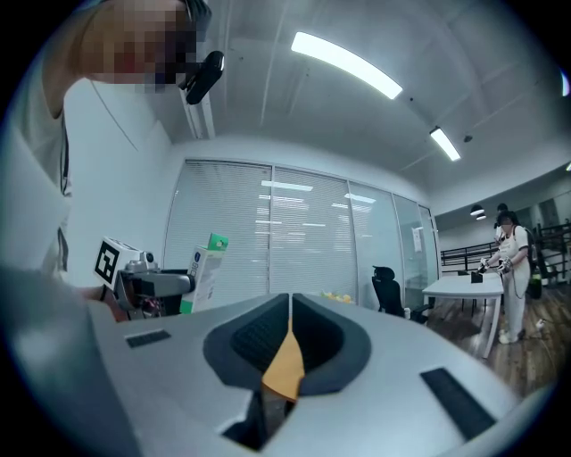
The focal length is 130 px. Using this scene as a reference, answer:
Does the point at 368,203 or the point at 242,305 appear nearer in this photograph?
the point at 242,305

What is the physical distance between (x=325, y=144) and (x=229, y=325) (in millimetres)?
2461

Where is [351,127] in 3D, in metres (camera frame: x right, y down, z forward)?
(1.208, -1.928, 2.111)

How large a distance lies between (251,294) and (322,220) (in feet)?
3.774

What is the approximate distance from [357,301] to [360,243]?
786 mm

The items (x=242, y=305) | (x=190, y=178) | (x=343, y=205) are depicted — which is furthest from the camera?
(x=343, y=205)

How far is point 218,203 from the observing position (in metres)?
1.335

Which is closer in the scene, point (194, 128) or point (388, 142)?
point (194, 128)

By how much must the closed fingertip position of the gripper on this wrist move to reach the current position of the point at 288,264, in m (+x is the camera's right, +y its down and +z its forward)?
(0.010, 0.344, 1.291)

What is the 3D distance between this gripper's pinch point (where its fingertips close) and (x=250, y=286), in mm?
1312

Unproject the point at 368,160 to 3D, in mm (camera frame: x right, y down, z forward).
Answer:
(1530, -1287, 2216)

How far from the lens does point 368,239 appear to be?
1786 mm

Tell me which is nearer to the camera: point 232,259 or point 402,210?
point 232,259

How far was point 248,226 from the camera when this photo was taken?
1.373 meters

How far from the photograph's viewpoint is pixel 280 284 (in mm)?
1329

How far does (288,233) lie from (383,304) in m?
1.466

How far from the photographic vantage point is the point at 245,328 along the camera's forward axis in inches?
2.45

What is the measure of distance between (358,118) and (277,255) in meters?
2.740

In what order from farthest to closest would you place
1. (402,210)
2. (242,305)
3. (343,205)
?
(402,210), (343,205), (242,305)

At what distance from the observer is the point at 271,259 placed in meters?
1.360

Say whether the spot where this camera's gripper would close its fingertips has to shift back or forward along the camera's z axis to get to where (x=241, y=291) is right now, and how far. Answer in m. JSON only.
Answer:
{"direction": "forward", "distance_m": 1.104}

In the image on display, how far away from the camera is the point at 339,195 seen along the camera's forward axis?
1795 millimetres

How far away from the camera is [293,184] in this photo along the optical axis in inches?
64.02

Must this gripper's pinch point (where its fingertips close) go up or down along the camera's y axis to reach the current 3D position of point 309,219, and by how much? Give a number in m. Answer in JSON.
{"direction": "up", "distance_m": 0.148}

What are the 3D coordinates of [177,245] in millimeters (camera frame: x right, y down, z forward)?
(-1111, 180, 1132)

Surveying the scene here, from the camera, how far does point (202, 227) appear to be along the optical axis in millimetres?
1244

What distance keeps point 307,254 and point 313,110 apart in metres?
2.343
